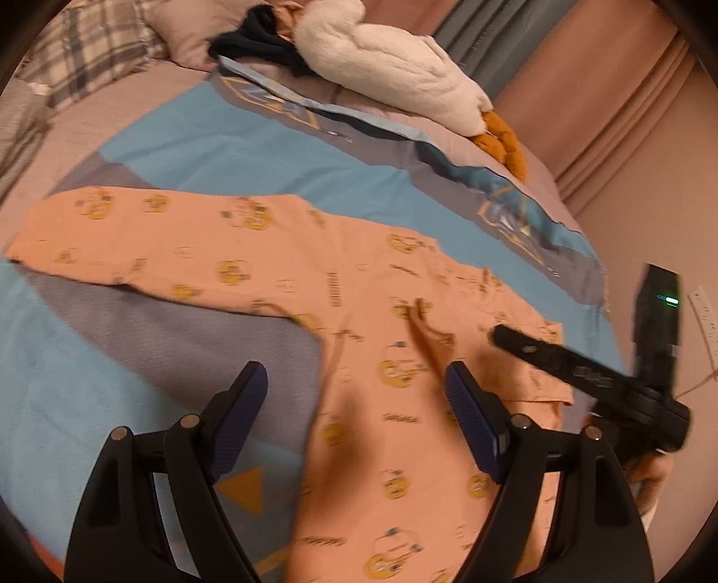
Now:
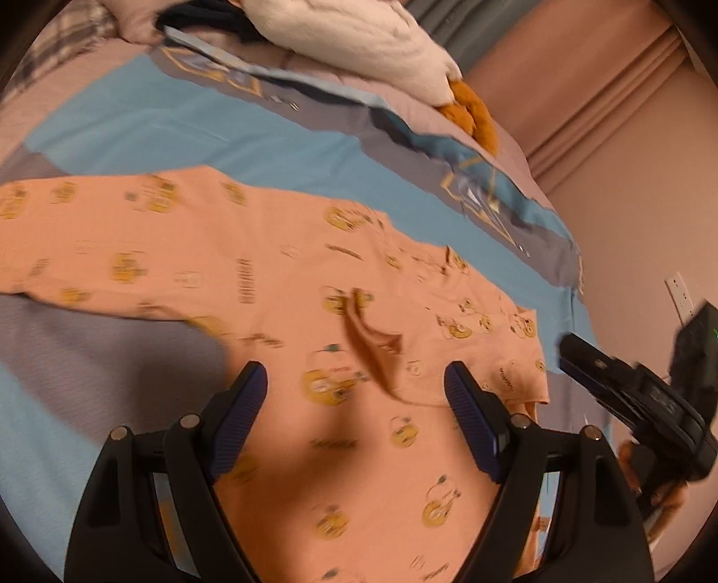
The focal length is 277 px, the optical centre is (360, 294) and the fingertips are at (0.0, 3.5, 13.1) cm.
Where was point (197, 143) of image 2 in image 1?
[275, 172]
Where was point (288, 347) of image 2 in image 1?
[367, 341]
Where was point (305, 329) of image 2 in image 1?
[379, 328]
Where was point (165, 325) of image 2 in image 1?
[270, 320]
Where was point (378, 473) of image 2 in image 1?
[433, 446]
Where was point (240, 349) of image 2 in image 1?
[333, 341]
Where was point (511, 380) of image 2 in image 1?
[540, 381]
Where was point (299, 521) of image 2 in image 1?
[370, 482]
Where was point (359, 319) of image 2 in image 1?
[422, 322]
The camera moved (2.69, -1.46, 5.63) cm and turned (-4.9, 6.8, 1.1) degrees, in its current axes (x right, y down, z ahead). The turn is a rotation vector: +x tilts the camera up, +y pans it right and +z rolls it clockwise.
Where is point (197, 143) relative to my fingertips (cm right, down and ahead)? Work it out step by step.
Match in image 1: (275, 172)
Lens distortion: too large to triangulate
Estimated depth ~ 21.7 cm
Right of the camera ~ -16.8 cm
Down from the camera ~ -15.5 cm
Offset = (right, down, depth) - fingertips = (-16.8, -15.5, 21.7) - (0.0, 3.5, 13.1) = (-16.8, -19.0, 8.6) cm
Between the fingers? no
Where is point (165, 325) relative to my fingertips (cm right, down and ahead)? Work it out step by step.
Match in image 1: (270, 320)
Lens distortion: too large to triangulate
Estimated depth ~ 13.9 cm
Right of the camera ~ -12.1 cm
Down from the camera ~ 1.9 cm
Offset = (right, down, depth) - fingertips = (-12.1, 1.9, 13.9) - (0.0, 3.5, 13.1) = (-12.1, -1.6, 0.8) cm
Between the fingers? no
